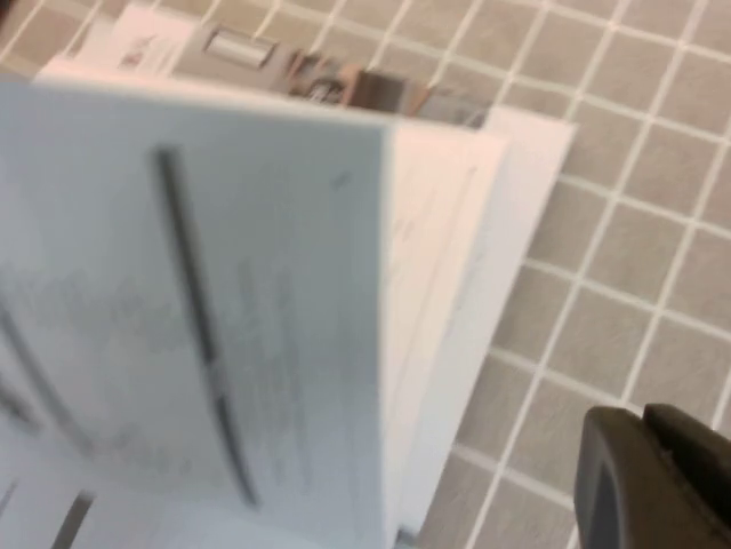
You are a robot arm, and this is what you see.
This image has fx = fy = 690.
Comparing the spot at (x=515, y=72) with the spot at (x=424, y=496), the object at greater depth is the spot at (x=515, y=72).
The range from the camera to the spot at (x=239, y=48) is 16 inches.
Measured point to point, the spot at (x=239, y=48) and the spot at (x=447, y=167) are 6 inches apart.
In this image, the depth of the spot at (x=486, y=56) is roughly 15 inches.
Compared with the spot at (x=447, y=167), the spot at (x=67, y=40) is farther from the lens by 4 inches.
The distance of the spot at (x=486, y=56) from the spot at (x=424, y=496) is about 10 inches.
